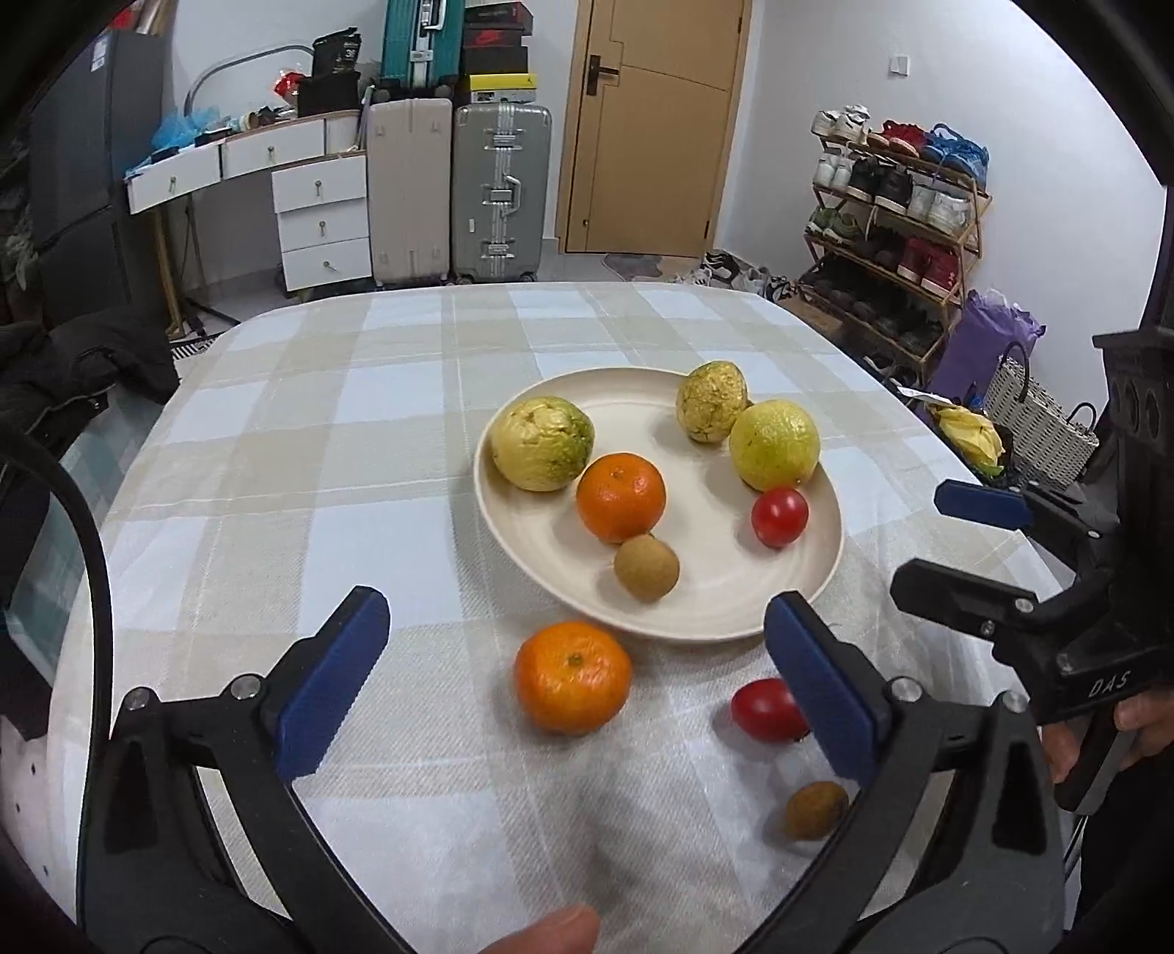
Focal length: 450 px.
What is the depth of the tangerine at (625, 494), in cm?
20.0
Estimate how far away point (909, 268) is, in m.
1.063
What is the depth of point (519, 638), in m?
0.174
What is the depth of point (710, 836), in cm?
11.4
